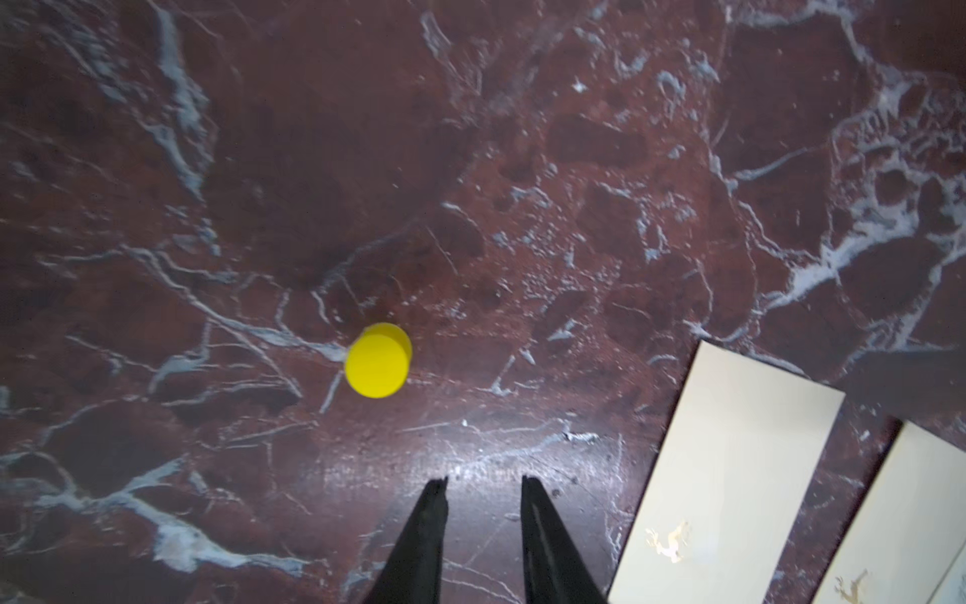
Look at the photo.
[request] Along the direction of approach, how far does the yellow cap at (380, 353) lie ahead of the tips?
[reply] Still 5.1 centimeters.
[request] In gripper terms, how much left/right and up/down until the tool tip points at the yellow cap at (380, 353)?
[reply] I'd say 4.1 centimeters left and 0.8 centimeters up.
